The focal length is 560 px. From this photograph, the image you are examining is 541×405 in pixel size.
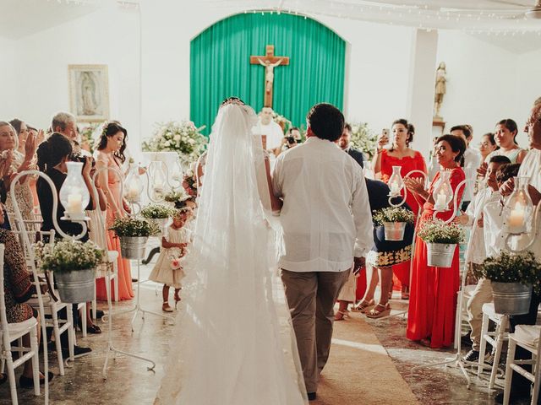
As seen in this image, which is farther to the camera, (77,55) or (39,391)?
(77,55)

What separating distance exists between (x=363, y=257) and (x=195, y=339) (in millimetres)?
1282

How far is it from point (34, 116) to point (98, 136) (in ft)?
15.8

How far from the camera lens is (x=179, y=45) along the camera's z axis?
11.4 metres

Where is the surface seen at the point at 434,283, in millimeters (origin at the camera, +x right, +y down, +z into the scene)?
(1353, 668, 4656)

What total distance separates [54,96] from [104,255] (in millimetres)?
7350

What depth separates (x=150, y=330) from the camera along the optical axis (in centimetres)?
488

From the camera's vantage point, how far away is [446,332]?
4.70 m

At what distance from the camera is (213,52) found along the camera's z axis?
11.8 meters

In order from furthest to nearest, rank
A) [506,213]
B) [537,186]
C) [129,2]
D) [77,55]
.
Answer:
[77,55] > [129,2] > [537,186] > [506,213]

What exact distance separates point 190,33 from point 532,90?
22.5 ft

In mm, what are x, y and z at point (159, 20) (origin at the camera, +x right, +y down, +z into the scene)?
(-2191, -3590, 11094)

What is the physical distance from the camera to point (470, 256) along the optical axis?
4.20 metres

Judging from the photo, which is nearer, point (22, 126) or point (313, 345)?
point (313, 345)

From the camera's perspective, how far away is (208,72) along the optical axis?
11812 millimetres

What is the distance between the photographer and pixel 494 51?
11.4 m

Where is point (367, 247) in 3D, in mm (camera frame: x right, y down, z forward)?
(639, 298, 3715)

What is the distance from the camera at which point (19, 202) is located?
450 cm

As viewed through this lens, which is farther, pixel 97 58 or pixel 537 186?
pixel 97 58

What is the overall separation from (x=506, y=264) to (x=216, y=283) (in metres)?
1.59

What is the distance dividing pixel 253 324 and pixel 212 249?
0.48 meters

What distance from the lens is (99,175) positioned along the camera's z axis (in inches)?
203

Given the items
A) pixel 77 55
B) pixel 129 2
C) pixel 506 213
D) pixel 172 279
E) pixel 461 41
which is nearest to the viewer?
pixel 506 213
